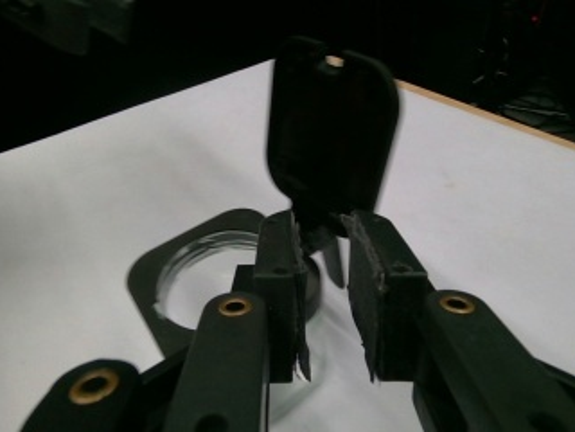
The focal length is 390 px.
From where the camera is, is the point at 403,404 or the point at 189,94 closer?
the point at 403,404

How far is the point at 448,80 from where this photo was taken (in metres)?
1.569

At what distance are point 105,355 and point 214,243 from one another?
0.368ft

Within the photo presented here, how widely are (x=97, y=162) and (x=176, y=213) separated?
132 mm

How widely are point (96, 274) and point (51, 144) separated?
0.225 metres

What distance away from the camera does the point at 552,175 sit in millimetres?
328

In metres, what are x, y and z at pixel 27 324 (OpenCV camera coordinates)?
(-0.173, 0.073, 0.260)

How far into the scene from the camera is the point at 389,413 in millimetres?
199

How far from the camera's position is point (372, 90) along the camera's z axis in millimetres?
134

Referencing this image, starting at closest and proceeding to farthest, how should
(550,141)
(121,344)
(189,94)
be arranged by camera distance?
(121,344)
(550,141)
(189,94)

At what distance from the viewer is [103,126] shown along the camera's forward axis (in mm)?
459

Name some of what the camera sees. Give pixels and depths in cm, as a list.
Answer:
- lid (333, 135): 15.5 cm

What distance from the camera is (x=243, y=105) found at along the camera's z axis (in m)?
0.473

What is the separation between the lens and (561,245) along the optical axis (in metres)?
0.271

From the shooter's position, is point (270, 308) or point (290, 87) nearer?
point (270, 308)

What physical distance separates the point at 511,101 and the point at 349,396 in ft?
6.113

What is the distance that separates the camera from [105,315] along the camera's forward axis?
260mm

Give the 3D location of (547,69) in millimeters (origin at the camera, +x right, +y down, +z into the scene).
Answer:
(1092, -616, 1620)
